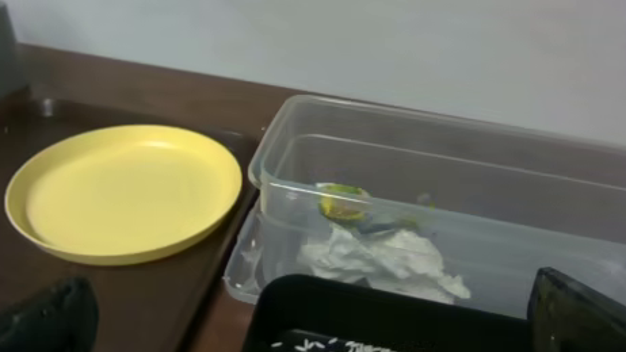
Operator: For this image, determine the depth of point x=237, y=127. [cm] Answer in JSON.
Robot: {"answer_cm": 50.6}
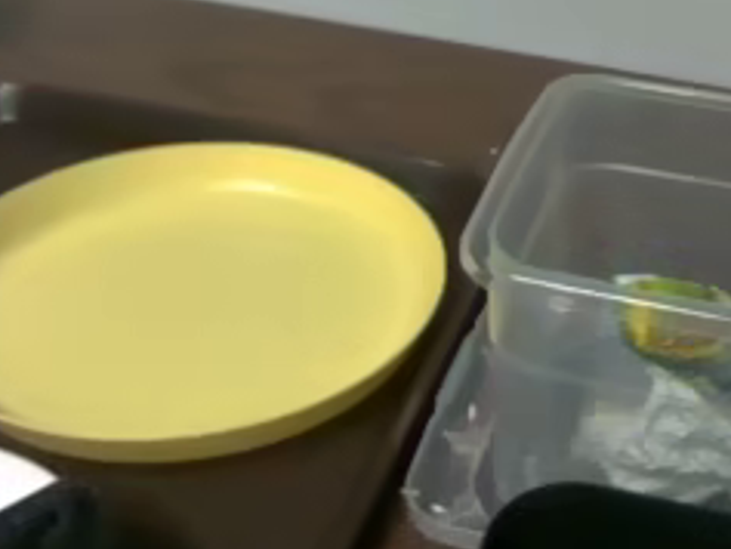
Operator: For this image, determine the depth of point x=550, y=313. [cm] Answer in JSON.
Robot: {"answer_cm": 26.2}
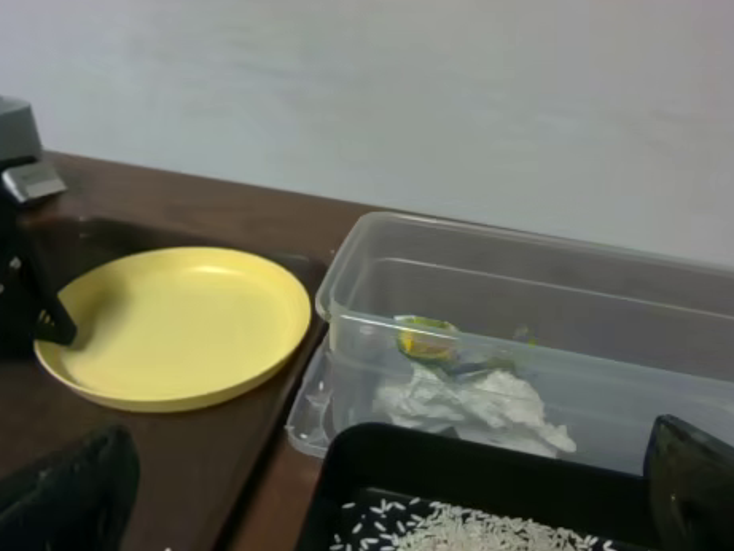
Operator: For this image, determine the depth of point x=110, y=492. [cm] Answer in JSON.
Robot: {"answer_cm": 9.1}
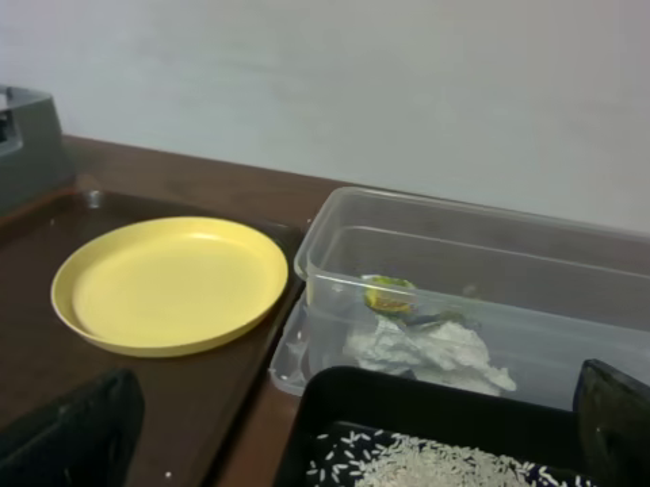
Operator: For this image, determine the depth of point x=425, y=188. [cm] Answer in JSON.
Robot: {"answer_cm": 59.4}
